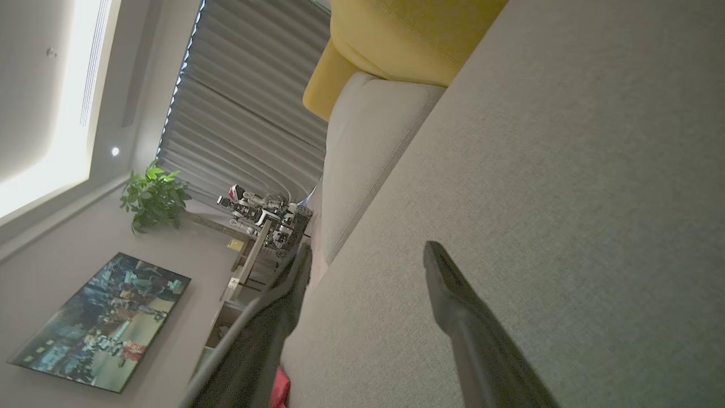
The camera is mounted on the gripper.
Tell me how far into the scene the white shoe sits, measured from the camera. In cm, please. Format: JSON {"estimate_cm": null}
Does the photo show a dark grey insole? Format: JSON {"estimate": false}
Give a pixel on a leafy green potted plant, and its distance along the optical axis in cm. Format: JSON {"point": [152, 198], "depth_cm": 284}
